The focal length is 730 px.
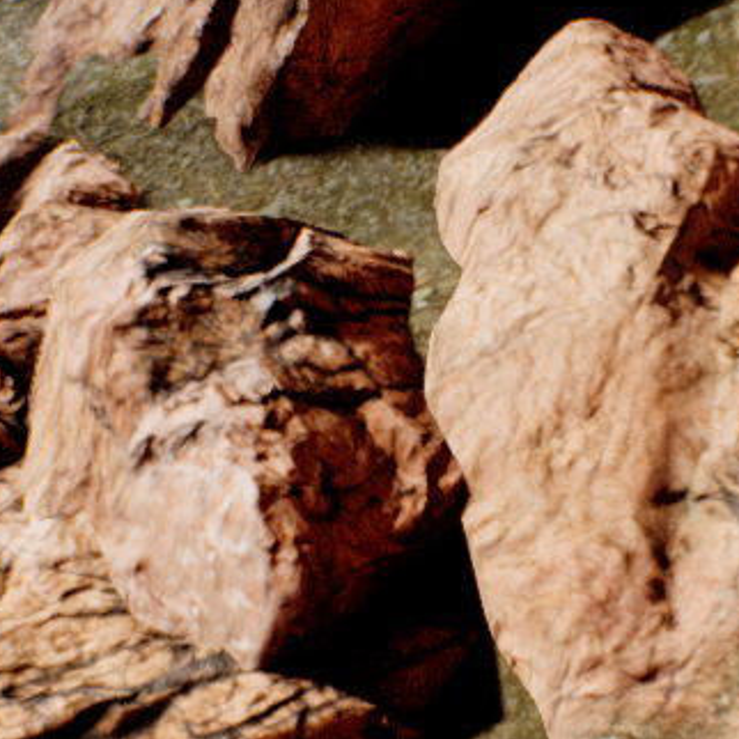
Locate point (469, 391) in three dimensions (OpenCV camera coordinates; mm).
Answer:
(2719, 623, 19200)

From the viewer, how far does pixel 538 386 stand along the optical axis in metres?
18.1

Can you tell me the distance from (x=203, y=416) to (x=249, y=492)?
3.15 m

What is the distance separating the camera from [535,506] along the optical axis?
16.8 m

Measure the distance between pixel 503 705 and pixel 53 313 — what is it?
18.8 m

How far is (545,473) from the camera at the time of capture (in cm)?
1693

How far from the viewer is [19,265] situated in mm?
30756

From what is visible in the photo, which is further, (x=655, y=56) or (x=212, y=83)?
(x=212, y=83)

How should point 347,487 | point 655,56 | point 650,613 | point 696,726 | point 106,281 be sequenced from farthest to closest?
point 655,56 → point 106,281 → point 347,487 → point 650,613 → point 696,726

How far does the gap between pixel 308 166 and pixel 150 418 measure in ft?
53.4

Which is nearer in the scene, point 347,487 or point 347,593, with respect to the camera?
point 347,593

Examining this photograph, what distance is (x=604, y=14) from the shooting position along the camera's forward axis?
31.3m

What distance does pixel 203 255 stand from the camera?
22.9 meters

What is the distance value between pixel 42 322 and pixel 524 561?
21.0m

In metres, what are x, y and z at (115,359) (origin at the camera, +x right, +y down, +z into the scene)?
(-6.65, -0.17, 20.89)

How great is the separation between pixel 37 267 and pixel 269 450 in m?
17.6

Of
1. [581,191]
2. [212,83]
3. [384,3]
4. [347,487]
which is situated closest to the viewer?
[347,487]

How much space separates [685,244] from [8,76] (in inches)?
1688

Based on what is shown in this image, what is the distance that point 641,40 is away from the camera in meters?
29.5

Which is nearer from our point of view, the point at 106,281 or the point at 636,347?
the point at 636,347

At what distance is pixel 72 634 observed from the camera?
1811cm

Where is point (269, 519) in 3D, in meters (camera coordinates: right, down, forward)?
(-2.08, 3.33, 16.17)

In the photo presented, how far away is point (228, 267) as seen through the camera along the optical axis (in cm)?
2293
